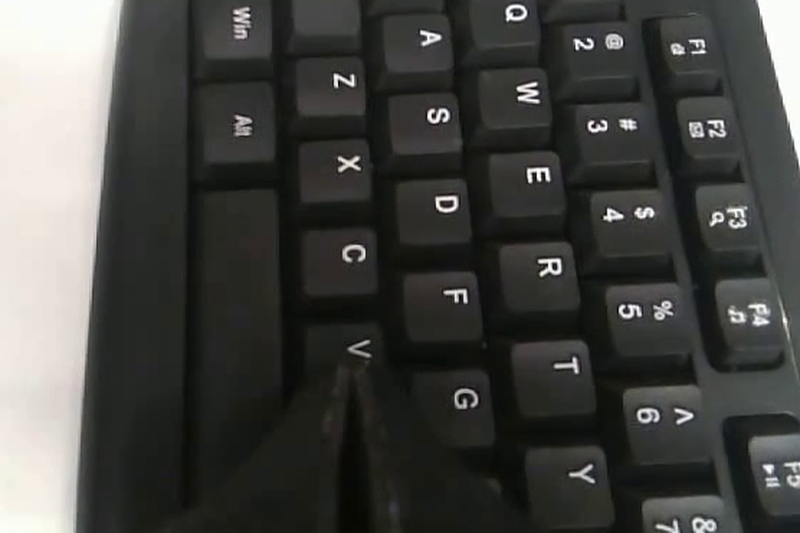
How much distance separates the camera from the keyboard at (443, 205)?
14.0 centimetres
In the wrist cam view, is the keyboard at (443, 205) up or down from where the gripper points, and by how much?
3.3 centimetres up
Is the keyboard at (443, 205) on the gripper's right or left side?
Right
